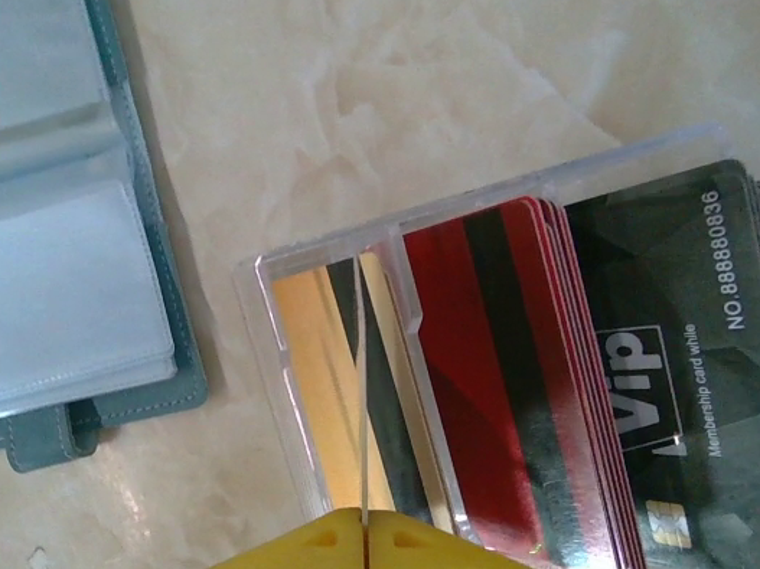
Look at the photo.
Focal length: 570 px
Q: Ignoring left-right and up-down, how far ahead of the fingers along the gripper's pointing direction is the thin gold card at [362, 409]? Use a full sentence.
A: Looking down the gripper's axis, the fingertips are behind the thin gold card at [362, 409] by 5.4 cm.
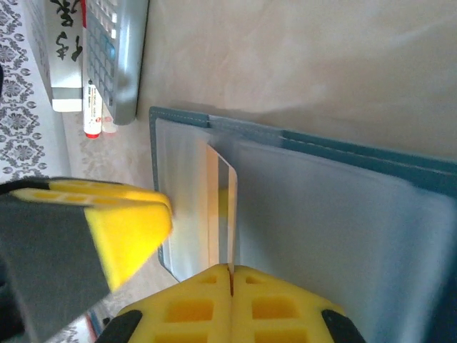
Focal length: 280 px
Q: Ignoring left-right and up-down, how far ahead of the fingers along the gripper's pointing direction is the thin gold-tan plastic card at [220, 207]? Use a full sentence.
A: Looking down the gripper's axis, the fingertips are behind the thin gold-tan plastic card at [220, 207] by 3.5 cm.
